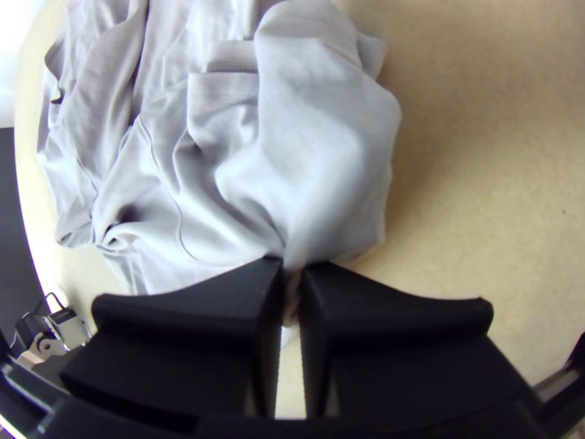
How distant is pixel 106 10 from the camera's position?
178 mm

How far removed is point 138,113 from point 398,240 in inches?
8.77

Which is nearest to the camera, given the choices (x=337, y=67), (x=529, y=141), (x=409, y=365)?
(x=409, y=365)

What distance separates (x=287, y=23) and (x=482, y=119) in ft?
0.365

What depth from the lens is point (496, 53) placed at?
0.335ft

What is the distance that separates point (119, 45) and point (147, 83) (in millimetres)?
47

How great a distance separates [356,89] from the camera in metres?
0.088

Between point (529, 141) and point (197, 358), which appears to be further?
point (529, 141)

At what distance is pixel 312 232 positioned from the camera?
0.313ft

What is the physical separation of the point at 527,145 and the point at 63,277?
0.634 meters

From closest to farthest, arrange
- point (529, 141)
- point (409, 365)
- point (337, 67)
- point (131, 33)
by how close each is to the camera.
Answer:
point (409, 365) < point (337, 67) < point (529, 141) < point (131, 33)

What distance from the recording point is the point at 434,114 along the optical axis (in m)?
0.127

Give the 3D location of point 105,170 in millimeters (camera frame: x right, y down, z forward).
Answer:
(-170, -39, 209)

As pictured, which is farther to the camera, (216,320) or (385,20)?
(385,20)

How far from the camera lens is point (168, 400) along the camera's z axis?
0.096ft

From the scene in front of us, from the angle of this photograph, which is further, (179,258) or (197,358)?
(179,258)

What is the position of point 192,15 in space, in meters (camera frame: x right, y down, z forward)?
(-0.074, -0.146, 0.153)

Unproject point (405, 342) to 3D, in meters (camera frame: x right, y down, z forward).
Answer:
(0.018, 0.021, 0.040)

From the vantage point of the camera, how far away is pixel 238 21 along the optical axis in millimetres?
140

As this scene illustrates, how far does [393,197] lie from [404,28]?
9.7cm

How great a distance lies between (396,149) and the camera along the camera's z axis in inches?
5.51

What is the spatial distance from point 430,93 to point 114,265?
30.2 centimetres

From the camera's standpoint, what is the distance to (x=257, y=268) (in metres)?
0.084
